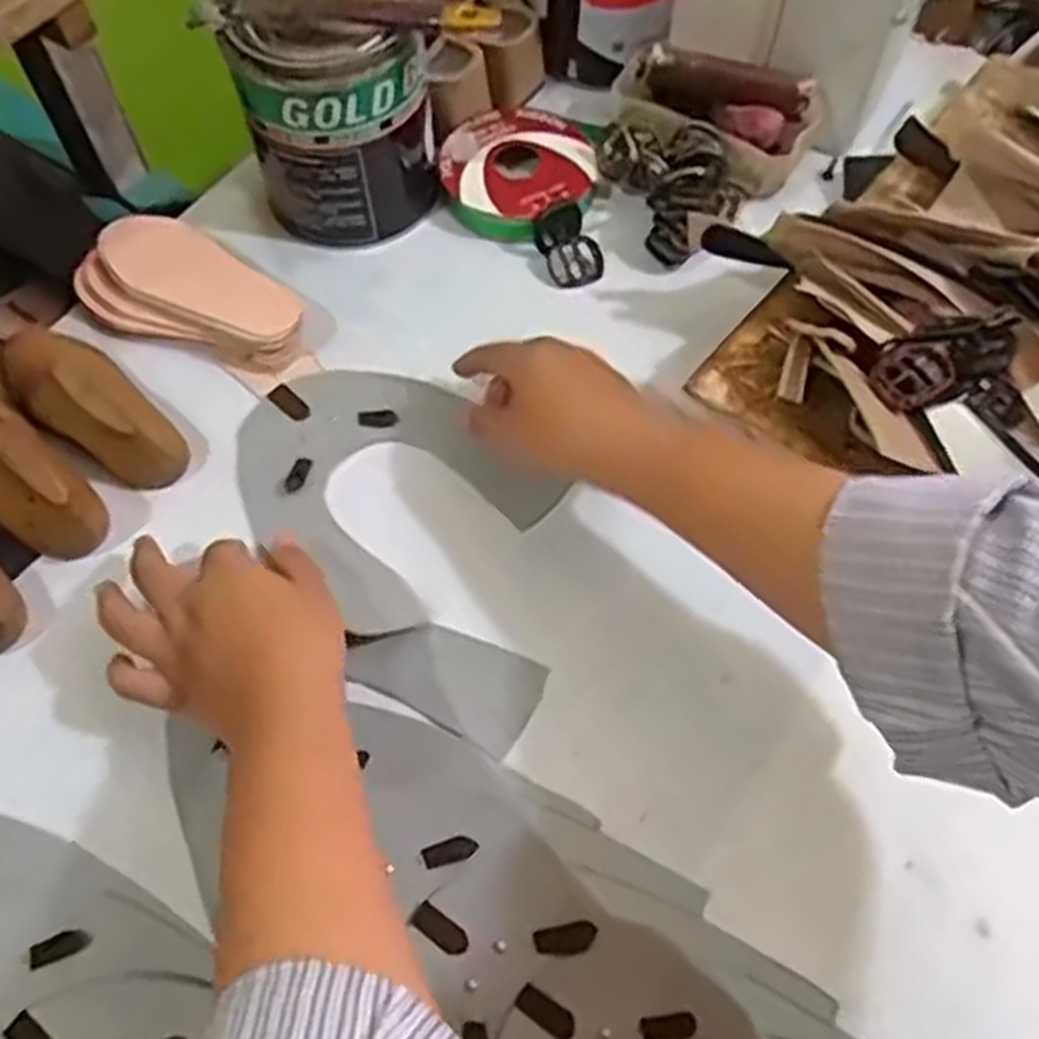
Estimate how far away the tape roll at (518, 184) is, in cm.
62.1
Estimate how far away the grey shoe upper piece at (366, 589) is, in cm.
52.6
